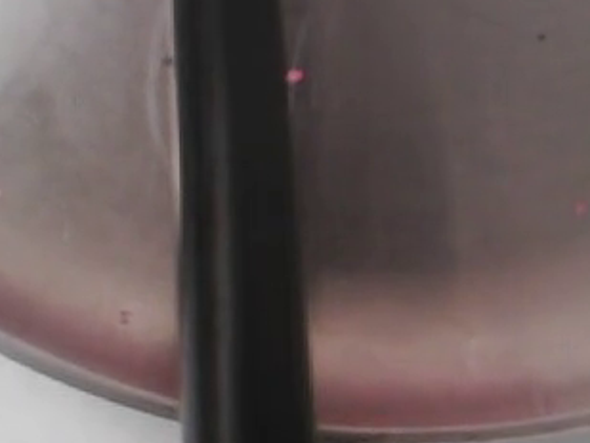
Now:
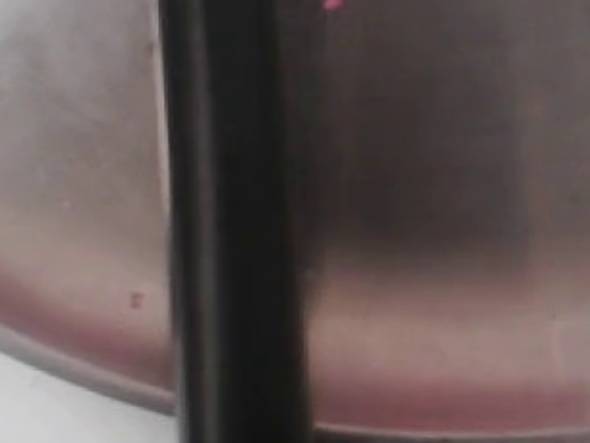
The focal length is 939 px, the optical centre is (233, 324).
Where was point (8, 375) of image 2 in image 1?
[7, 382]
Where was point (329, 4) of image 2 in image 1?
[290, 77]
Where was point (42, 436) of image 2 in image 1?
[35, 437]
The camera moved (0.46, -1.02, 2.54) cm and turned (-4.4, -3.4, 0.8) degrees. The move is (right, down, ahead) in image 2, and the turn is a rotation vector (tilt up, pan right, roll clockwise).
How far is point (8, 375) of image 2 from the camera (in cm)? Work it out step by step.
Match in image 1: (7, 382)
Lens distortion: small
Corrected for the turn = (7, 382) rotated by (4.4, 3.4, -0.8) degrees = (66, 312)
Disparity in y = 312 - 375 = -63 px
Pixels from centre = 312 - 324 = -12 px
Depth = (focal length * move down - pixels from centre * move ahead) / disparity = (939 * (-1.02) - (-12) * 2.54) / (-63) = (-957.78 - (-30.48)) / (-63) = -927.3 / (-63) = 14.7 cm
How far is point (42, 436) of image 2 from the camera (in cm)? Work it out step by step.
Match in image 1: (35, 437)
Lens distortion: small
Corrected for the turn = (35, 437) rotated by (4.4, 3.4, -0.8) degrees = (95, 366)
Disparity in y = 366 - 436 = -70 px
Pixels from centre = 366 - 324 = 42 px
Depth = (focal length * move down - pixels from centre * move ahead) / disparity = (939 * (-1.02) - 42 * 2.54) / (-70) = (-957.78 - 106.68) / (-70) = -1064.46 / (-70) = 15.2 cm
